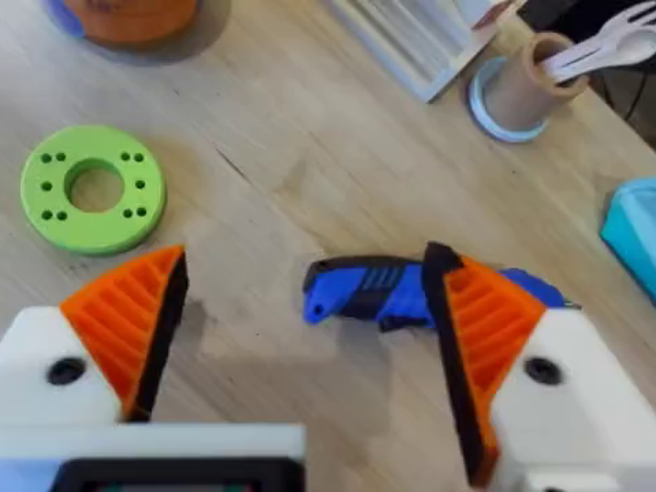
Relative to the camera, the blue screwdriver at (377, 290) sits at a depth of 13.7 inches.
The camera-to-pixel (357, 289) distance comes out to 13.6 inches.
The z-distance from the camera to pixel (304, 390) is 13.9 inches.
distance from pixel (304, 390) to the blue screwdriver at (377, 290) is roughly 3.5 inches
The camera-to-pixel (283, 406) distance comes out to 13.6 inches.
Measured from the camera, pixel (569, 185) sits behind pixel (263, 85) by 3.1 inches.
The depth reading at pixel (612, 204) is 18.2 inches.
